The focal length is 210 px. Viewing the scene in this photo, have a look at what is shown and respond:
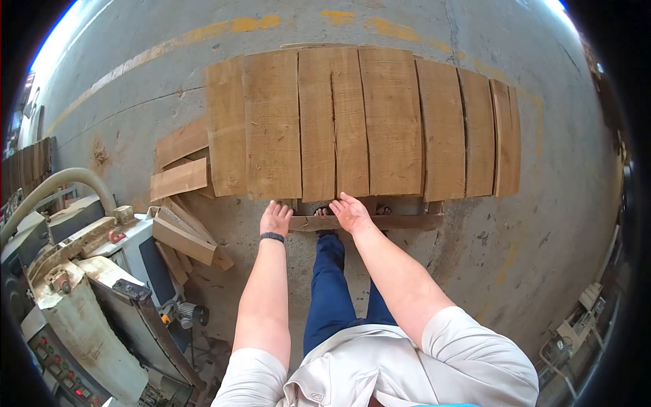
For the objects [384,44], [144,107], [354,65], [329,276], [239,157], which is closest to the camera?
[354,65]

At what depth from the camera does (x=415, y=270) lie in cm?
36.8

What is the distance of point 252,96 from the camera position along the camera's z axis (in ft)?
1.874

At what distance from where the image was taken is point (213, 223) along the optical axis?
1222mm

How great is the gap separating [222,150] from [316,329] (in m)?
0.669

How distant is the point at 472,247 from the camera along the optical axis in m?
1.329

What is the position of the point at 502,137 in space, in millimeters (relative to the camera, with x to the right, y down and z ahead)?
(786, -330, 587)

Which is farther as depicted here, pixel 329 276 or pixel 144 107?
pixel 144 107

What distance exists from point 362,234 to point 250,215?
886 mm

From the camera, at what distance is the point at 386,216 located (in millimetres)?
1163

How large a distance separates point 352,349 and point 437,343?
0.151 meters

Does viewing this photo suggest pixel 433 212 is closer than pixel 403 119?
No

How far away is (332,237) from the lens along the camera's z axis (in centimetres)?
112.3

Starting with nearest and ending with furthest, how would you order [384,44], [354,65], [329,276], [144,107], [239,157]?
[354,65] → [239,157] → [329,276] → [384,44] → [144,107]

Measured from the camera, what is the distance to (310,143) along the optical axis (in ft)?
2.022

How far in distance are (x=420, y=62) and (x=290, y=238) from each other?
112.2cm

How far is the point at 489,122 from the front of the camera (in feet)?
1.883

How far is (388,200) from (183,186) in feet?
4.003

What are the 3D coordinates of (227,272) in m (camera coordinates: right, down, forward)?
(-0.697, 0.443, 1.433)

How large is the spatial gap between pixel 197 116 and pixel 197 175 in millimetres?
366

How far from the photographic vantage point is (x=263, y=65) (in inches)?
20.72

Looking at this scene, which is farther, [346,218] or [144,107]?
[144,107]

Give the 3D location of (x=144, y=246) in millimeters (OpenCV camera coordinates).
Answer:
(-1121, 207, 974)
